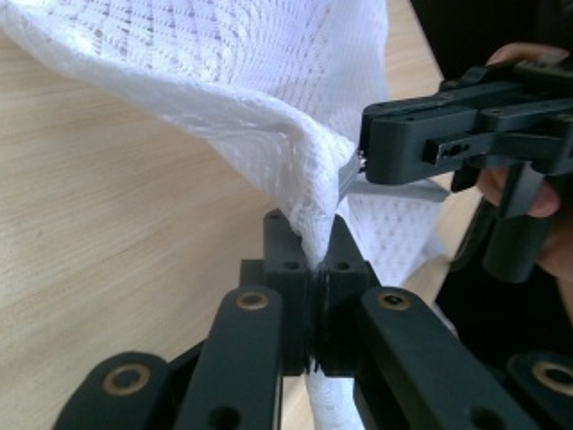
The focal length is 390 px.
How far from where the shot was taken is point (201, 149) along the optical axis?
0.567 feet

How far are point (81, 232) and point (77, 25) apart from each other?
64 mm

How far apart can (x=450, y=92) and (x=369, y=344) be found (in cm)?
12.9

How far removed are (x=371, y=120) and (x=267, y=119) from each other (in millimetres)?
49

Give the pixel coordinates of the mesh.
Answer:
(242, 72)

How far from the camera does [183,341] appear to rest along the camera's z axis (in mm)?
145

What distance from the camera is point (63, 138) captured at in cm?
13.0

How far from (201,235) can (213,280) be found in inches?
0.77

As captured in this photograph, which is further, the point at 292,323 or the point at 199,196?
the point at 199,196

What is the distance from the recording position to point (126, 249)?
136mm

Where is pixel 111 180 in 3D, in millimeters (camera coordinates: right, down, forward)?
(-64, -13, 139)

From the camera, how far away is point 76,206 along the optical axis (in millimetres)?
127

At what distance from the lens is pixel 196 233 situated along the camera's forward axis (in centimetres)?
16.0

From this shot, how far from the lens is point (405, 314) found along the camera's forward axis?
0.07 metres

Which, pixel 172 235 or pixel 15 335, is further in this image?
pixel 172 235

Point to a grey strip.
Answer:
[350, 176]

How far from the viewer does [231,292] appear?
0.243 feet

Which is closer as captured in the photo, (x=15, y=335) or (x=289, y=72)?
(x=15, y=335)

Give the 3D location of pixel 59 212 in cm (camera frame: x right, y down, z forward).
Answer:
(-7.4, -0.1, 12.3)
